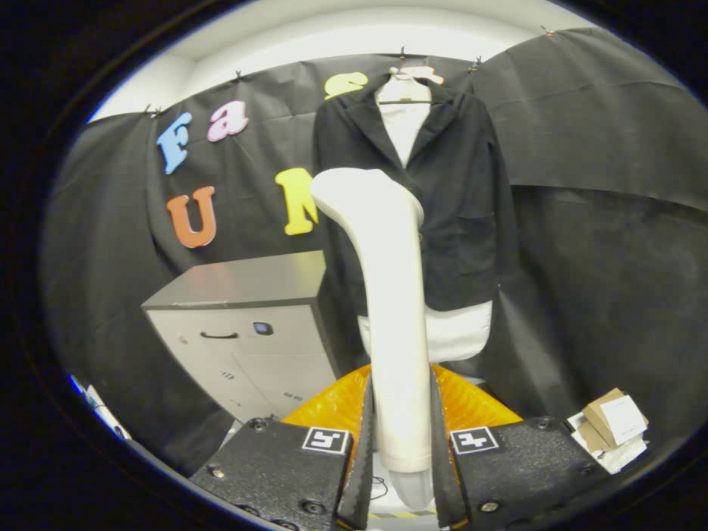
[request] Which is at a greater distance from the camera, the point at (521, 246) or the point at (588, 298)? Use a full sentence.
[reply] Depth comparison of the point at (521, 246) and the point at (588, 298): the farther is the point at (521, 246).
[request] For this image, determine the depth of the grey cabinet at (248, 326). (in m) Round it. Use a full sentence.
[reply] The grey cabinet at (248, 326) is at a depth of 0.51 m.
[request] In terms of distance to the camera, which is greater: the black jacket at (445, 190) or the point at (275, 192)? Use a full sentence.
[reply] Depth comparison of the black jacket at (445, 190) and the point at (275, 192): the farther is the point at (275, 192).
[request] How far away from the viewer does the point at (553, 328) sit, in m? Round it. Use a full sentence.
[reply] The estimated depth of the point at (553, 328) from the camera is 0.68 m.
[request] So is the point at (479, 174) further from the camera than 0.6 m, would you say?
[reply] no
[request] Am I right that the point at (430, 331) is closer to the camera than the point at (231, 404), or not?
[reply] yes
